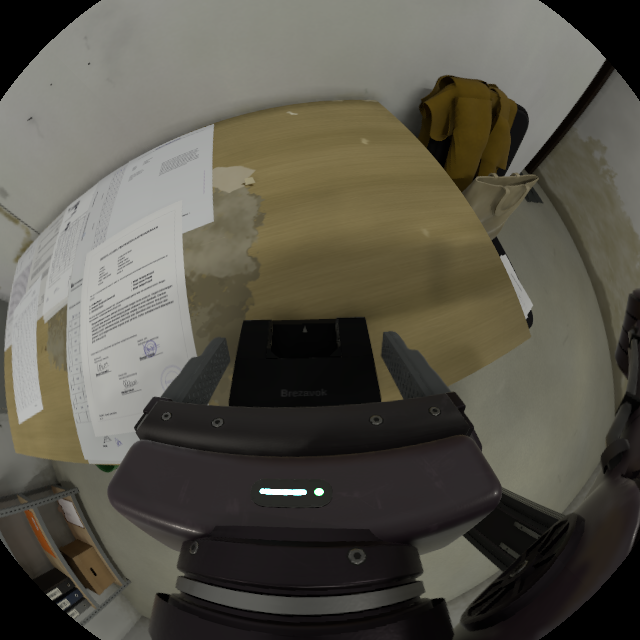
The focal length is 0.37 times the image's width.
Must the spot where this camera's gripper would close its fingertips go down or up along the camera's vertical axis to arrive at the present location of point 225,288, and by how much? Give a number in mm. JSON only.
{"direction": "up", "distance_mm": 54}

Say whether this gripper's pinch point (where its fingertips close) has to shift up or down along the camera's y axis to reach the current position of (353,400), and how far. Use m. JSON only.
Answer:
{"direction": "down", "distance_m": 0.034}

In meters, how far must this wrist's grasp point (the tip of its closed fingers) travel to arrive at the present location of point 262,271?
0.121

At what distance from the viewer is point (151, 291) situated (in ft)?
0.774

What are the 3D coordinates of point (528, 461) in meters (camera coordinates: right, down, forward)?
(1.275, 0.866, 0.828)

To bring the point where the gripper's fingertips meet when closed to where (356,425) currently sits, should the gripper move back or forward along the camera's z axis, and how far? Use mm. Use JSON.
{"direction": "back", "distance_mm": 97}

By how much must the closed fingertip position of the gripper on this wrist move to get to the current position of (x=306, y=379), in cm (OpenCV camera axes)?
(0.2, 2.2, -0.6)

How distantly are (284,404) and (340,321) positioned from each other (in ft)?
0.268

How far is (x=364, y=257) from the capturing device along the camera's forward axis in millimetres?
252

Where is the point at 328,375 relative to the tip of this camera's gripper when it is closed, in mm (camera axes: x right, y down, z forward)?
(17, 19, -3)

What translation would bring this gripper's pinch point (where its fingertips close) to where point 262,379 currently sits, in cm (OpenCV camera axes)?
(-2.9, 2.2, -0.6)

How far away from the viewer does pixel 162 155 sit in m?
0.303

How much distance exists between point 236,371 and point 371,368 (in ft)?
0.320

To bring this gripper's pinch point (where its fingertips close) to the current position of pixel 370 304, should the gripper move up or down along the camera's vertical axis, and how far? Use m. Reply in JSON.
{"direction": "up", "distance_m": 0.035}

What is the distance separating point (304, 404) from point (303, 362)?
0.032 m

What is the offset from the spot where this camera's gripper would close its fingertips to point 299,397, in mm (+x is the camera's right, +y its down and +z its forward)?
(-2, 32, -14)

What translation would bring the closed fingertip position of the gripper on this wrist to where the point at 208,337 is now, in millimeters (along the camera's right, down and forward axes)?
(-106, -1, 64)

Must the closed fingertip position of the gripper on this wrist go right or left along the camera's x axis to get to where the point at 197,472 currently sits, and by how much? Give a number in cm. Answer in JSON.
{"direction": "left", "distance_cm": 2.1}

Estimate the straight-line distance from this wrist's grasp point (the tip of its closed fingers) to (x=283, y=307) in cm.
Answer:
8.4

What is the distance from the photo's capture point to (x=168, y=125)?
28.3cm
